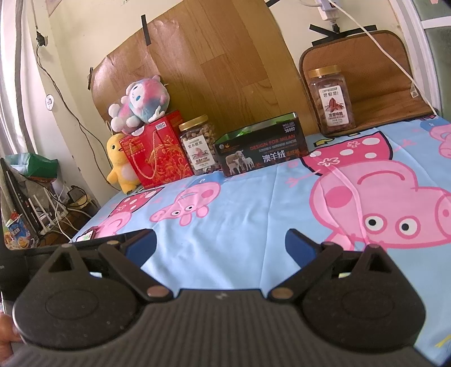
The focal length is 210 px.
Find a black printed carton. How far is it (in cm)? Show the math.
Pixel: (271, 142)
Edges: (217, 157), (303, 133)
Apparent size = √((303 - 217)² + (157 - 133)²) = 89 px
Actual size ≈ 19.6 cm
Depth = focal length · actual size / apparent size = 210 · 19.6 / 89 = 46.2 cm
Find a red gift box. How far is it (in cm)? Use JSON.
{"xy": [152, 149], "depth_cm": 60.9}
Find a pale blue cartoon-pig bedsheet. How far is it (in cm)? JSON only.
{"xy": [379, 185], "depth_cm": 23.0}
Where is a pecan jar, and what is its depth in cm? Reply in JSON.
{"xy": [327, 87], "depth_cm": 41.6}
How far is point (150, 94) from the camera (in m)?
0.564
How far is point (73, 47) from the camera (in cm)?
63.8
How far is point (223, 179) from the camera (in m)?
0.486
